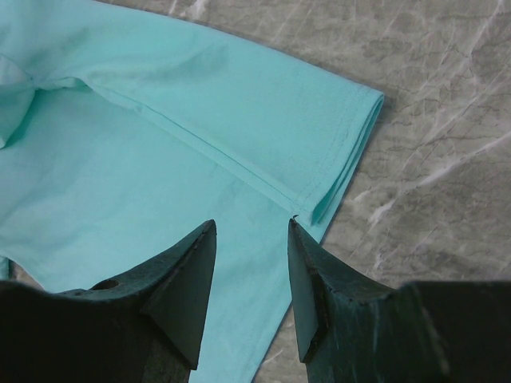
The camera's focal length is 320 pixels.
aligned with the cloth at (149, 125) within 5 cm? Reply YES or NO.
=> NO.
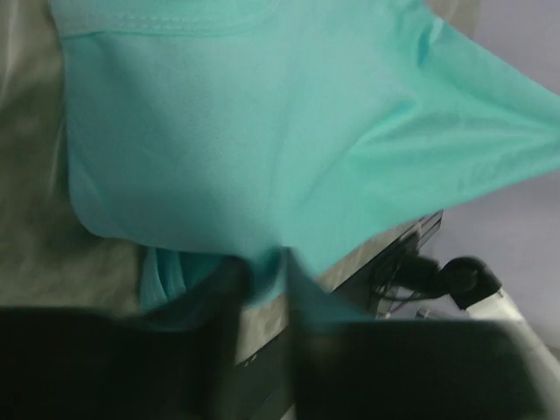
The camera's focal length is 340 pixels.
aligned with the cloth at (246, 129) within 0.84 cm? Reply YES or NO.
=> NO.
